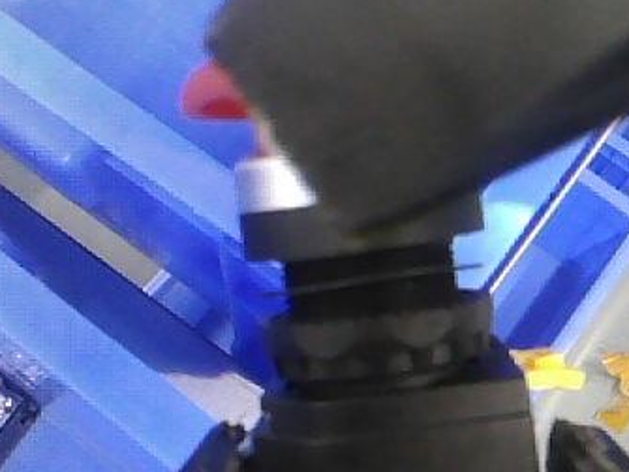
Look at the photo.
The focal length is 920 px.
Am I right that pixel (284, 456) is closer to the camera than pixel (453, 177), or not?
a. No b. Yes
a
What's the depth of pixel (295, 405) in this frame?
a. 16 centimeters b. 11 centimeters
b
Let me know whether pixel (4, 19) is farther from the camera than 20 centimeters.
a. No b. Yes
b
